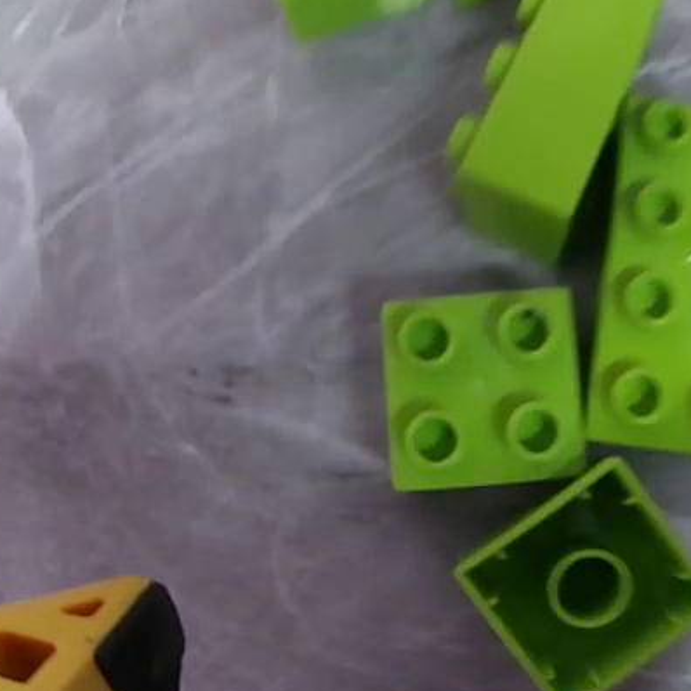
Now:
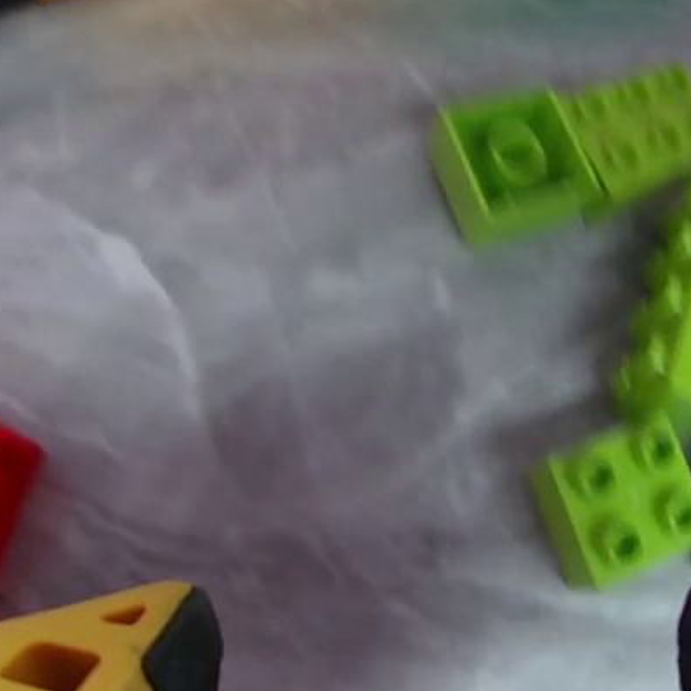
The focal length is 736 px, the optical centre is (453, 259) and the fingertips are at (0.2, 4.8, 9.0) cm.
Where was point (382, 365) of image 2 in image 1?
[201, 180]
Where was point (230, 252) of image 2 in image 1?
[79, 84]
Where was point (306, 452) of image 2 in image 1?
[118, 275]
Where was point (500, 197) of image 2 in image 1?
out of view
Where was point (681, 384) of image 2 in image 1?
[473, 164]
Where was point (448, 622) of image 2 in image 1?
[241, 472]
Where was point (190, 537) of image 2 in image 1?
[14, 364]
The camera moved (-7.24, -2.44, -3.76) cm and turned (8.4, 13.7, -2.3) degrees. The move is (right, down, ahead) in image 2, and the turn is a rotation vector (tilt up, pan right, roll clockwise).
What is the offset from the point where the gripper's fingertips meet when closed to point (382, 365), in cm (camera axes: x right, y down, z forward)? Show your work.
Match in image 1: (201, 180)
Lens distortion: small
With the camera's turn undone = (201, 180) rotated by (-8.4, -13.7, 2.3) degrees = (-14, 271)
Shift in x = -14 - 382 = -396 px
Pixels from centre = -14 - 453 = -467 px
Depth = (focal length * move right - pixels from centre * move ahead) / shift = (736 * (-7.24) - (-467) * (-3.76)) / (-396) = (-5328.64 - 1755.92) / (-396) = -7084.56 / (-396) = 17.9 cm
Right of the camera = (x - centre x) * depth / focal length = (382 - 453) * 17.9 / 736 = -1.7 cm
Down from the camera = (y - centre y) * depth / focal length = (365 - 259) * 17.9 / 736 = 2.6 cm
From the fingertips = (right, down, depth) - fingertips = (-1.7, 2.6, 17.9) - (0.2, 4.8, 9.0) = (-1.9, -2.2, 8.9) cm
Between the fingers? no
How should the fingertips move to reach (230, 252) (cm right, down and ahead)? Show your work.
Match in image 1: (79, 84)
Lens distortion: too large to triangulate
Depth ~ 17.7 cm
Right of the camera ~ -5.6 cm
Down from the camera ~ -0.2 cm
From the fingertips = (right, down, depth) - fingertips = (-5.6, -0.2, 17.7) - (0.2, 4.8, 9.0) = (-5.8, -5.0, 8.7) cm
Between the fingers? no
